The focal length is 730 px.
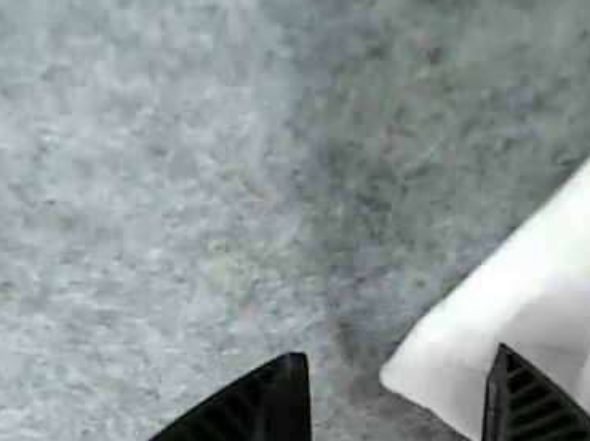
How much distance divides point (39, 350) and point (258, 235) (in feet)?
0.178

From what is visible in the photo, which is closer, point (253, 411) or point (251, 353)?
point (253, 411)

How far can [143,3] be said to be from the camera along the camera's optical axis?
103mm

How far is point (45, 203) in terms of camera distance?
0.410 feet

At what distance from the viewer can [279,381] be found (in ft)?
0.399

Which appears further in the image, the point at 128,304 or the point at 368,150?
the point at 128,304

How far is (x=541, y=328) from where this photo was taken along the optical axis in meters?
0.125

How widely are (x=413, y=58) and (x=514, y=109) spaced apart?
0.054ft

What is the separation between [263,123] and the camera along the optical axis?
11.1 centimetres

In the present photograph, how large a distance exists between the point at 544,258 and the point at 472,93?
0.106 feet

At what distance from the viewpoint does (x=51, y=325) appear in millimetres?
140

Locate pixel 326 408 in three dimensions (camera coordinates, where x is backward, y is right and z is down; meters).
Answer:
(-0.143, 0.006, 0.037)

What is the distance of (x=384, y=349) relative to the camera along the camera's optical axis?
0.433 ft

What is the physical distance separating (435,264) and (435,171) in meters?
0.018

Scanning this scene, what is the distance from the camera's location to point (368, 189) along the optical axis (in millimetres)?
114

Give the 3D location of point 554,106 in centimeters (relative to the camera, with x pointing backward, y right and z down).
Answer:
(-10.2, 3.7, -1.6)

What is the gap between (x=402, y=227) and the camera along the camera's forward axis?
0.117m

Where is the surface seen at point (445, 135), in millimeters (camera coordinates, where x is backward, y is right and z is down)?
(-107, 22, -13)

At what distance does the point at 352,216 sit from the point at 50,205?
0.166 feet

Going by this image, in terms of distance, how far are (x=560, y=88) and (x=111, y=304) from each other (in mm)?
86

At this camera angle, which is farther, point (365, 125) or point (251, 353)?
point (251, 353)
